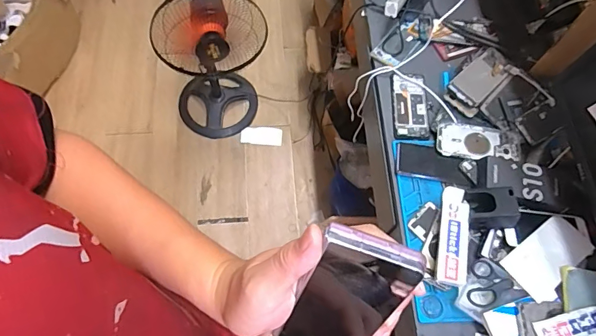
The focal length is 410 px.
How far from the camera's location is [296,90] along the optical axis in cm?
174.3

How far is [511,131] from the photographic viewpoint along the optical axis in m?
0.82

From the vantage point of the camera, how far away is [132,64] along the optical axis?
1730 millimetres

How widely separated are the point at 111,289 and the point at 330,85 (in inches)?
54.35

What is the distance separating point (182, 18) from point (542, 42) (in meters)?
0.92

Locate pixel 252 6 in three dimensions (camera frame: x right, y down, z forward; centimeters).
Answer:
(-13.0, -46.4, 118.3)

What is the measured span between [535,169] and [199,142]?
1219 mm

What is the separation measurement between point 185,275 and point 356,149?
1076mm

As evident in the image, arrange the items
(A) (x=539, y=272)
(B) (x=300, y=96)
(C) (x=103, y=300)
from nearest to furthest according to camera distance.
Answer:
(C) (x=103, y=300) → (A) (x=539, y=272) → (B) (x=300, y=96)

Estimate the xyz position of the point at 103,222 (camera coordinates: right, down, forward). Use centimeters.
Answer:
(-16.3, 4.6, 34.2)

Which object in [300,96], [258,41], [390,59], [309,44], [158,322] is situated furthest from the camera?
[300,96]

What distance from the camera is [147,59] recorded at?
1744mm

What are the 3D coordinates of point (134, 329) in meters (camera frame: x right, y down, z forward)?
(-0.112, 0.110, 0.280)

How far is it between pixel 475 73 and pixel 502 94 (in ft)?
0.23

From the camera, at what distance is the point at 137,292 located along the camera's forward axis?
302 mm

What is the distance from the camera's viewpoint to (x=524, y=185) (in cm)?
74.9

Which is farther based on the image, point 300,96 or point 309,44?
point 300,96

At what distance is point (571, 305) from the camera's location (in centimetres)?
65.3

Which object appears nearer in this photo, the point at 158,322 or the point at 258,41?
the point at 158,322

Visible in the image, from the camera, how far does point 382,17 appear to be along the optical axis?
3.145 ft

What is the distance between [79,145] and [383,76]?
2.199 feet

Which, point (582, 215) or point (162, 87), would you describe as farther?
point (162, 87)

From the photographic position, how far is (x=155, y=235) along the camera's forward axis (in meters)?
0.35
